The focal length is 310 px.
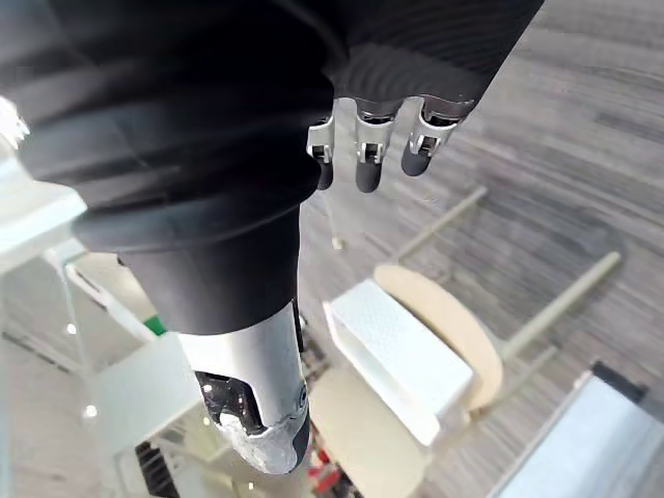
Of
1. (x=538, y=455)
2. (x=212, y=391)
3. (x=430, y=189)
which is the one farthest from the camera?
(x=430, y=189)

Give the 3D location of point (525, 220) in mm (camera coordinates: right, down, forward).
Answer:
(522, -108, 815)

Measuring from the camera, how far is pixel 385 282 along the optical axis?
75.4 cm

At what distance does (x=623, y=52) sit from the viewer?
50.1 cm

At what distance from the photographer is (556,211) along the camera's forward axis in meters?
0.73

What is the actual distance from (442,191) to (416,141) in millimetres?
920

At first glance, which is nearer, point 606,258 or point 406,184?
point 606,258

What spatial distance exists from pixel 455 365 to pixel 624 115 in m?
0.55

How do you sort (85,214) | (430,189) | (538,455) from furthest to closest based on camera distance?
(430,189), (538,455), (85,214)

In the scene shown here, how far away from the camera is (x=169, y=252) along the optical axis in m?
0.05

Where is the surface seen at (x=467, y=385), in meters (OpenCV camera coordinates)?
(0.287, 0.249, 0.630)

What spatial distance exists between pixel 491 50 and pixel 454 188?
0.96 metres

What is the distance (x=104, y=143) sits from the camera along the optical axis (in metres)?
0.04

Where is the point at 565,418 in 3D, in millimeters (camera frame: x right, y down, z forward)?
(579, 377, 748)

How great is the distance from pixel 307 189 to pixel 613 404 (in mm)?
1039

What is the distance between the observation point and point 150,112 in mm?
42

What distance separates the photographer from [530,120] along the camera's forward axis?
0.68 metres

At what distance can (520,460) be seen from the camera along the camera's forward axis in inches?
28.56

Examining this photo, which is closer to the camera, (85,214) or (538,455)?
(85,214)

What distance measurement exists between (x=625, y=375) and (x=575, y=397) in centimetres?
17.0

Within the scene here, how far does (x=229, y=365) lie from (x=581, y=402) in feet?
3.30

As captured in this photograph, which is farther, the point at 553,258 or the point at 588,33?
the point at 553,258

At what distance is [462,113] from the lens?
11.3cm
